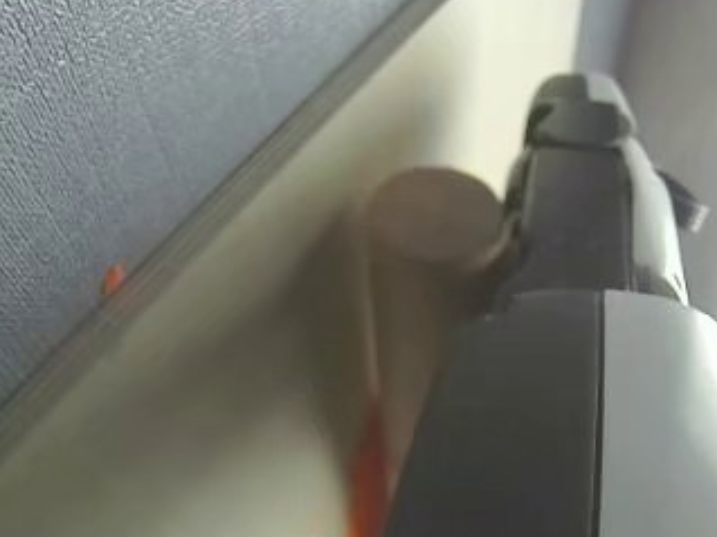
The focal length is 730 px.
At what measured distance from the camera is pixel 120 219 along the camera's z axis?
0.107 m

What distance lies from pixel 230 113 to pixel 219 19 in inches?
0.55

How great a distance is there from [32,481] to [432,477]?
63 millimetres

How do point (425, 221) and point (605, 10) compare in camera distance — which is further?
point (605, 10)

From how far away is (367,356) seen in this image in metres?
0.181

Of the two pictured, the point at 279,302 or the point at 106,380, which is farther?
the point at 279,302

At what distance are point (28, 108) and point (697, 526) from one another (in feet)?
0.272

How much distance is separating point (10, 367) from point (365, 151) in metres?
0.074

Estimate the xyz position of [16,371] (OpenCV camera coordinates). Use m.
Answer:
(-0.044, 0.014, 0.101)

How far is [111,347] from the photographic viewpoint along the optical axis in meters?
0.106

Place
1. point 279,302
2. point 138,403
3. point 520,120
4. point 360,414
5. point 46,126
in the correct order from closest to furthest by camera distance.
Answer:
point 46,126, point 138,403, point 279,302, point 360,414, point 520,120

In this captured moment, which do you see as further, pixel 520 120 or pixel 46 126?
pixel 520 120

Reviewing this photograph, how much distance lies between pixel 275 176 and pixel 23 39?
0.045 m

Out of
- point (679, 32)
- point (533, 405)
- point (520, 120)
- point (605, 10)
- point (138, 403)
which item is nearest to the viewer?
point (533, 405)

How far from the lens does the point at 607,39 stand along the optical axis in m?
0.284

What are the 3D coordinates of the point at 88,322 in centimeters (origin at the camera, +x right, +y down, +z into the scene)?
(-3.7, 0.8, 10.8)

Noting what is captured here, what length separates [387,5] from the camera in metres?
0.145

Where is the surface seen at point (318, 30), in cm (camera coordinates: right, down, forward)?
(-0.6, -4.0, 13.0)

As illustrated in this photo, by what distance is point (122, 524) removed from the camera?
12.0 cm

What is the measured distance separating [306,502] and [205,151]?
98 mm

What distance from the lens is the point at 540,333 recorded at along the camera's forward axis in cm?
7.3

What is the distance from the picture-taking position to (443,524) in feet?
0.194

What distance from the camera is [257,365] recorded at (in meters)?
0.138
